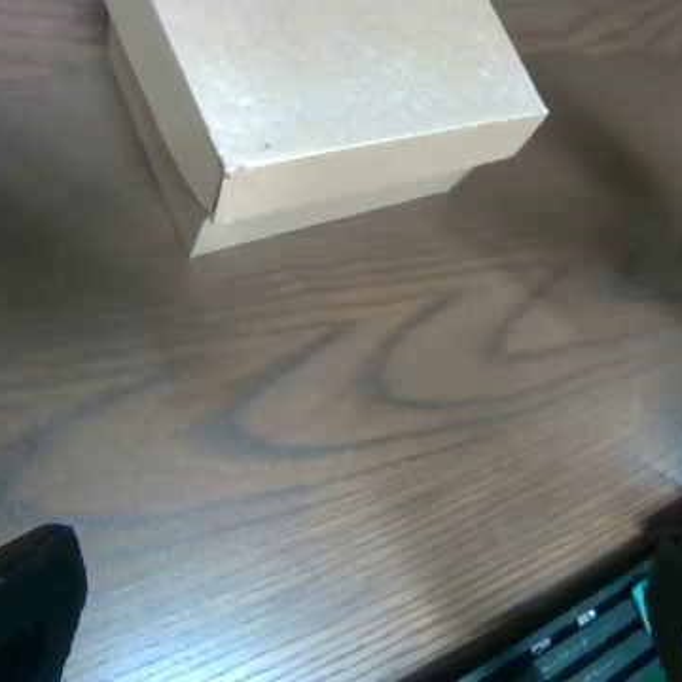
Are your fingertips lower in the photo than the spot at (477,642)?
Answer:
no
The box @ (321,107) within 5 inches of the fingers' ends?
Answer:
no
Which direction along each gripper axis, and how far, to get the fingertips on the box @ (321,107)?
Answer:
left by 0.7 inches / up by 1.8 inches / forward by 9.0 inches
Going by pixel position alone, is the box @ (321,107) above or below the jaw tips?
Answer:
above
